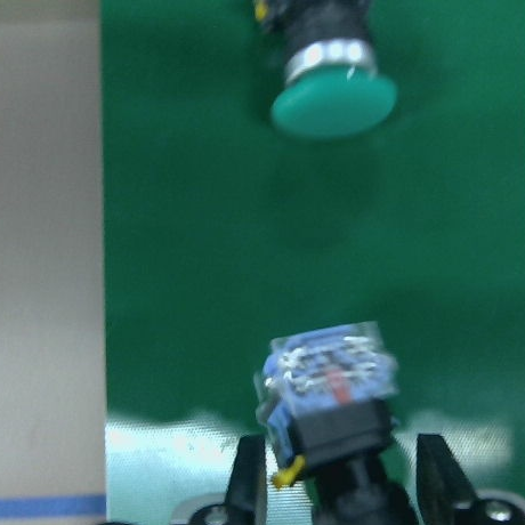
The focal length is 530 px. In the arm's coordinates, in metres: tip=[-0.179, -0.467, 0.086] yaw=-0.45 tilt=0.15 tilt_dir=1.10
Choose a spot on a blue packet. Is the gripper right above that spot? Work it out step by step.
Blue packet: pixel (329, 382)
Spot straight below the gripper: (339, 465)
Gap right in the image ≈ -0.003 m
Gap up in the image ≈ 0.027 m
Image right, in the arm's axes = (cos(yaw), sin(yaw)) = (cos(-0.45), sin(-0.45)) = (0.900, -0.435)
Image up, in the arm's axes = (-sin(yaw), cos(yaw)) = (0.435, 0.900)
Move = gap right × image right + gap up × image up = -0.003 × (0.900, -0.435) + 0.027 × (0.435, 0.900) = (0.009, 0.026) m
Goal = tip + move = (-0.179, -0.467) + (0.009, 0.026) = (-0.170, -0.441) m
Distance to move = √(0.009² + 0.026²) = 0.028 m
Lined up (within 0.02 m)? 0.028 ≥ 0.02, so no
